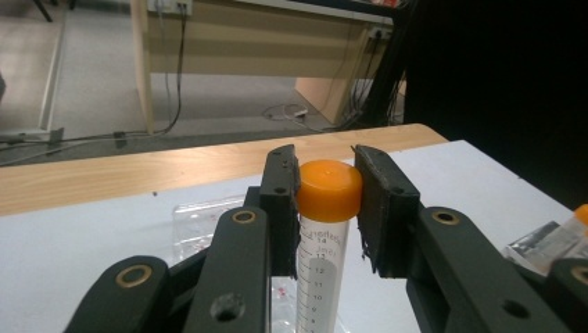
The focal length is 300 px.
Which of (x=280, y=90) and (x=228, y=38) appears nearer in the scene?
(x=228, y=38)

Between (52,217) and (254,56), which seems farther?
(254,56)

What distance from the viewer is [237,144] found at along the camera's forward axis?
0.472m

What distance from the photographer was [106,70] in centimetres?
203.8

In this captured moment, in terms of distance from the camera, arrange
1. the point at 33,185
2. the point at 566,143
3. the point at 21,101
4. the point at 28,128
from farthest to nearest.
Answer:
the point at 21,101 → the point at 28,128 → the point at 566,143 → the point at 33,185

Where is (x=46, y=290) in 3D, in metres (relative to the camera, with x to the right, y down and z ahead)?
(-0.188, 0.095, 0.228)

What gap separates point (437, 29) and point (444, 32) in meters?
0.039

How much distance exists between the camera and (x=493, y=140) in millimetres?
1152

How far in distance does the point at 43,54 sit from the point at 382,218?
2.691m

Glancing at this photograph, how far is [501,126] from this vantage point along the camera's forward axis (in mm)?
1117

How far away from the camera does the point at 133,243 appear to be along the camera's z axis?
0.275 m

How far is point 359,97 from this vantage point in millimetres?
1908

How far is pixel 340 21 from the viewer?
159.1 cm

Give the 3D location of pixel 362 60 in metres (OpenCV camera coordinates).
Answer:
(0.414, -0.637, 1.805)

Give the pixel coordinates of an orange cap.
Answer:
[330, 189]

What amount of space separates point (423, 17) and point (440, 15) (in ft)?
0.308

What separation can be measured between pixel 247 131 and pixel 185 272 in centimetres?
172.6

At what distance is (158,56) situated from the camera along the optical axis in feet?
4.341
